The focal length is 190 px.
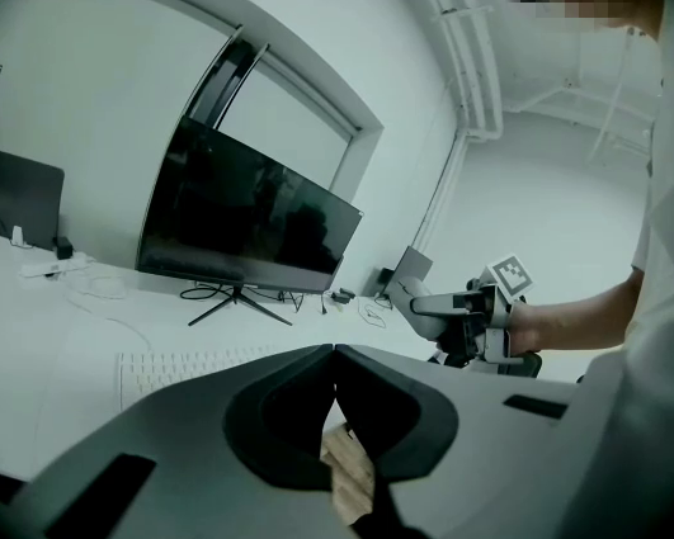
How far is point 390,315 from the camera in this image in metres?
1.241

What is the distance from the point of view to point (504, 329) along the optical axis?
0.218 meters

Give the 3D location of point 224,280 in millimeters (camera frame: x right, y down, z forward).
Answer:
(-315, 36, 495)

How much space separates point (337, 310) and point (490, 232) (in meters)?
1.750

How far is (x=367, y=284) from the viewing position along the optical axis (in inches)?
59.99

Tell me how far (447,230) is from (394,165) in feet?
3.771

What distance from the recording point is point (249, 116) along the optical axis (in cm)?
64.1

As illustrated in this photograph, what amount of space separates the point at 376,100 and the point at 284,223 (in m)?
0.890

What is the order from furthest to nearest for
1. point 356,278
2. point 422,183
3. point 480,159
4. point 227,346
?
1. point 480,159
2. point 422,183
3. point 356,278
4. point 227,346

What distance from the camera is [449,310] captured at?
0.803 ft

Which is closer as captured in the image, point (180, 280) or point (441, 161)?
point (180, 280)

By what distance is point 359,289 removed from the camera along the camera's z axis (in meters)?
1.471

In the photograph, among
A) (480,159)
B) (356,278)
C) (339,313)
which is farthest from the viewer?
(480,159)

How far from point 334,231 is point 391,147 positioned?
802 mm

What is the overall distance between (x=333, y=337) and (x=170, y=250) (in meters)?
0.586

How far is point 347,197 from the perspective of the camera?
103.0cm

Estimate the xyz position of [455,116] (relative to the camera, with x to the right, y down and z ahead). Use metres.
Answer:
(1.265, -1.595, 1.472)

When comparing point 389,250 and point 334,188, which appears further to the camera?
point 389,250

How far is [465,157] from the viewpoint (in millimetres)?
1760

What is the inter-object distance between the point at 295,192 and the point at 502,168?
2.301 m

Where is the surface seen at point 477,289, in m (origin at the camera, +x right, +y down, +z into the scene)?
(0.203, 0.033, 0.243)

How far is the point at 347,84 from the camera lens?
0.658 metres

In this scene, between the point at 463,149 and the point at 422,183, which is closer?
the point at 422,183
